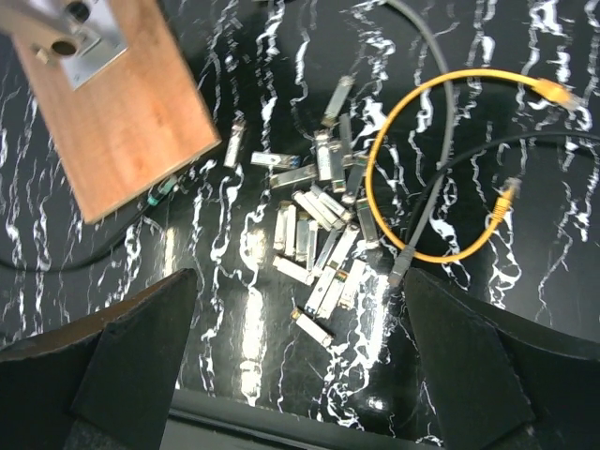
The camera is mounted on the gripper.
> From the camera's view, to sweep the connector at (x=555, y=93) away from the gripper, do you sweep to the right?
yes
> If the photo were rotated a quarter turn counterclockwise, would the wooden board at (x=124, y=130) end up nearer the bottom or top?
bottom
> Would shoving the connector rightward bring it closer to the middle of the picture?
no
